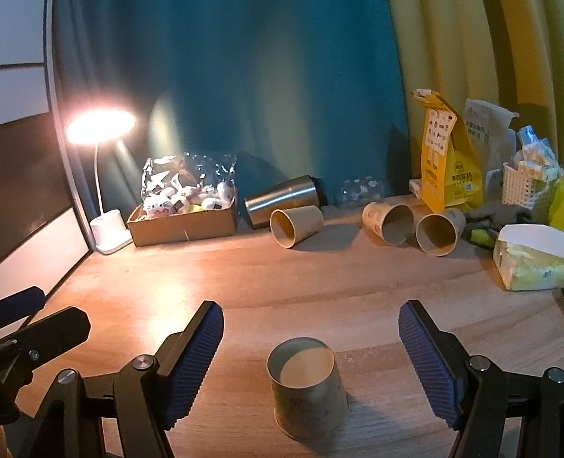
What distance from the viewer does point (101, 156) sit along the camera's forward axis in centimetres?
60.4

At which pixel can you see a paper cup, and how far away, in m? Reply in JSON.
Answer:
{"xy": [308, 389], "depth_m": 0.186}

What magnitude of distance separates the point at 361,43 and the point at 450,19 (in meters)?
0.224

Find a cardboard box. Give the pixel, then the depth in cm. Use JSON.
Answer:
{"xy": [183, 221], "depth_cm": 59.9}

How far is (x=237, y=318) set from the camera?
1.256ft

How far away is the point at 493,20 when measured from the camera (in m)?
0.422

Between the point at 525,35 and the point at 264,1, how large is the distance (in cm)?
59.0

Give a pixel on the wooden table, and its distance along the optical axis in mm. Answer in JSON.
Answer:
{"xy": [267, 285], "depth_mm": 441}

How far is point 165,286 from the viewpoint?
0.475m

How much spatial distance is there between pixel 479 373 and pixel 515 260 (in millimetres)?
338

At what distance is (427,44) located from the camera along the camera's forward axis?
50.8 centimetres

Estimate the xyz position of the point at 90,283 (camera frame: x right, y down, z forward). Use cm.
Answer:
(-40.2, 11.1, 50.6)

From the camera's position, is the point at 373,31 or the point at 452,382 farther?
the point at 373,31

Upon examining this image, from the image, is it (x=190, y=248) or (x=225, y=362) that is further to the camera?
(x=190, y=248)

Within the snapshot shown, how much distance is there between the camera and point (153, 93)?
568mm

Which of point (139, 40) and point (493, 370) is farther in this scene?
point (139, 40)

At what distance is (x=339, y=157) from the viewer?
0.650 m

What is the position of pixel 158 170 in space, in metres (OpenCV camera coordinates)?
(-0.289, -0.134, 0.629)

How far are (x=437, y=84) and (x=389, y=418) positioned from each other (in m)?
0.661

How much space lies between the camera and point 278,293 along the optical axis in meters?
0.420
